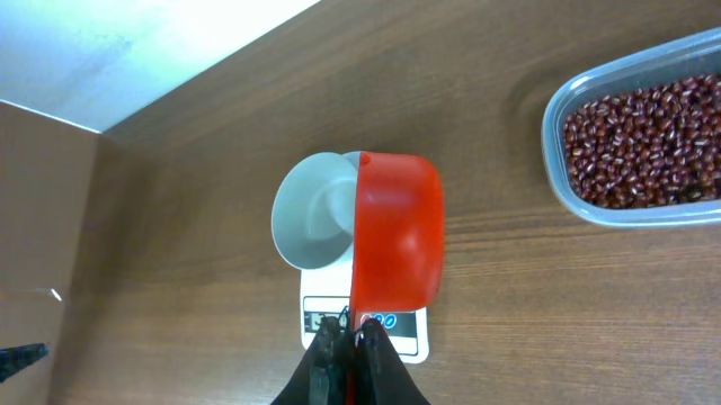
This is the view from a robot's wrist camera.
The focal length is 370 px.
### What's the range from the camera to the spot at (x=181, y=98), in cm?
About 75.1 centimeters.

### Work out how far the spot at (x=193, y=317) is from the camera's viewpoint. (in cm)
About 56.7 centimeters.

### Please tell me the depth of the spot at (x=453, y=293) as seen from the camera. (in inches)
About 14.0 inches.

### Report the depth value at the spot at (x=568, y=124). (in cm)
About 28.1 centimeters.

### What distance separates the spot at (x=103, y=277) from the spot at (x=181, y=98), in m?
About 0.413 meters.

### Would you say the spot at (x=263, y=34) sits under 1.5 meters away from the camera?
Yes.

